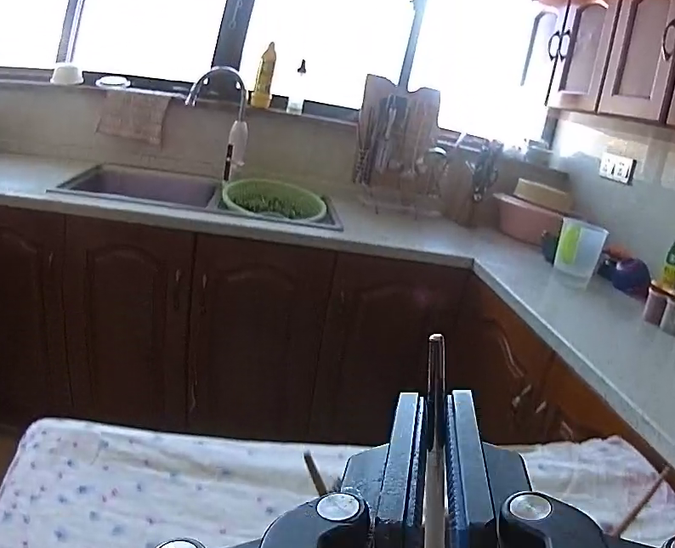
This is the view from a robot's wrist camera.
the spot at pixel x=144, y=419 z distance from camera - 1.40 metres
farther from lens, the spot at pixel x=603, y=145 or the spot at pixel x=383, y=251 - The spot at pixel x=603, y=145
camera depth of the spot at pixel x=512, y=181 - 1.79 metres
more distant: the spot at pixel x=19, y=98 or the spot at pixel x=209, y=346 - The spot at pixel x=19, y=98
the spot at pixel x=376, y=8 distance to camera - 1.78 metres
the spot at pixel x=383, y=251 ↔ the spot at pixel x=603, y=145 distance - 0.98 metres
